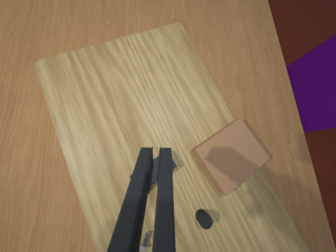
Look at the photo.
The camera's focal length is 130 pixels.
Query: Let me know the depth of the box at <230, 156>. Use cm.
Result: 23.9 centimetres
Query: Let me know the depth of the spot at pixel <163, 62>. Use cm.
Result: 29.6 centimetres
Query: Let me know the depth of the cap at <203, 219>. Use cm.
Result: 21.5 centimetres
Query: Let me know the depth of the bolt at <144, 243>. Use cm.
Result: 21.1 centimetres
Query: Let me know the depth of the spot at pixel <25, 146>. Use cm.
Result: 23.0 centimetres
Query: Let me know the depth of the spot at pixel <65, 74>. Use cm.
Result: 26.4 centimetres
